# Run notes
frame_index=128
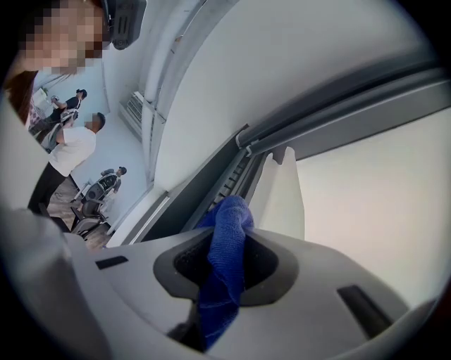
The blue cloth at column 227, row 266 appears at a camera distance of 6.9 cm.
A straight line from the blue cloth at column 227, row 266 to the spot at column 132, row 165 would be 365.5 cm long.
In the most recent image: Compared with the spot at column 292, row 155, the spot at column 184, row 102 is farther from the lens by 14.9 cm.
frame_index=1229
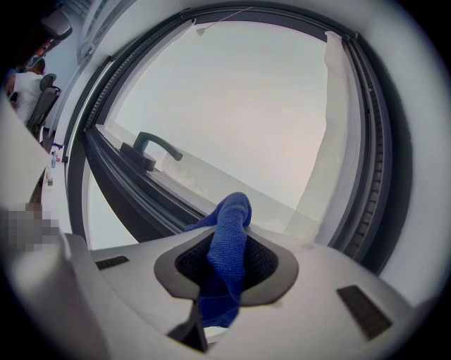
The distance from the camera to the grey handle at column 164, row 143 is 16.5 cm.
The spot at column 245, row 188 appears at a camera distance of 17.3 cm.
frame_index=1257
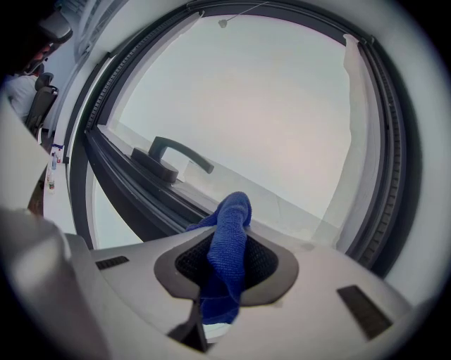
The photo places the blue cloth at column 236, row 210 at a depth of 10.2 cm.
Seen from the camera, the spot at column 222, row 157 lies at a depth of 17.9 cm.
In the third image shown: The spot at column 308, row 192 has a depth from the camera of 15.3 cm.
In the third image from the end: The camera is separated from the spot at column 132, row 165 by 246.4 cm.
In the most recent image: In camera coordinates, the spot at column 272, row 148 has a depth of 16.4 cm.
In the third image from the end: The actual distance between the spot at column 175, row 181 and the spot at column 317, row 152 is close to 108.1 cm.
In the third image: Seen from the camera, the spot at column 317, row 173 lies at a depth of 15.0 cm.
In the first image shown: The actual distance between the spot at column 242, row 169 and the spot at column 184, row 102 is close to 34.5 cm.
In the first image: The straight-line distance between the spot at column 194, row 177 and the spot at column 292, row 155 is 17.0 cm.
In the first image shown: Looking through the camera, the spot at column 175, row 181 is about 99.2 cm away.
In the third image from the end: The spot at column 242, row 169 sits 16.6 cm from the camera.
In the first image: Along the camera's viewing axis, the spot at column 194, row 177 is 15.6 cm out.
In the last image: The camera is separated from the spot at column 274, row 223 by 16.3 cm.
